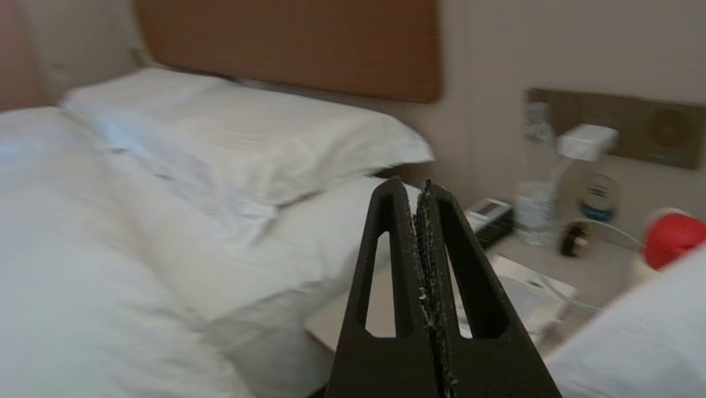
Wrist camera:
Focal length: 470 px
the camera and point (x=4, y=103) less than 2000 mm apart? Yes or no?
no

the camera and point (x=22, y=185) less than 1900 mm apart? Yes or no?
yes

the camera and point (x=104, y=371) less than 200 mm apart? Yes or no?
no

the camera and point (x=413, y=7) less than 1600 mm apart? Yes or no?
yes

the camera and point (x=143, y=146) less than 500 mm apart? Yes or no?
no

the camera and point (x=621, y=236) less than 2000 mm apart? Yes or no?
yes

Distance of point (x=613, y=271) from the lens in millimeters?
approximately 688 mm

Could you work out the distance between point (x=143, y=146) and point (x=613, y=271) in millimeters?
approximately 1109 mm

